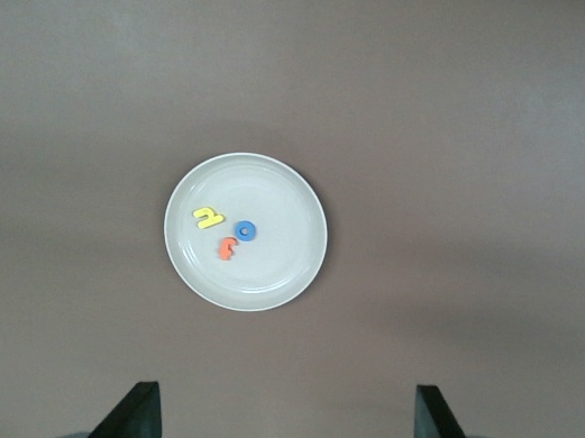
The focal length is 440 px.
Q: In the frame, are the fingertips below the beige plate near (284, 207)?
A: Yes.
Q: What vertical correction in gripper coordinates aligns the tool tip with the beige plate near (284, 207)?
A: Up 5.2 centimetres.
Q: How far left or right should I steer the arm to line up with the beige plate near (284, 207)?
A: Left 3.0 centimetres.
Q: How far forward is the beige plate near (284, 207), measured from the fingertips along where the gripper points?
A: 38.4 centimetres.
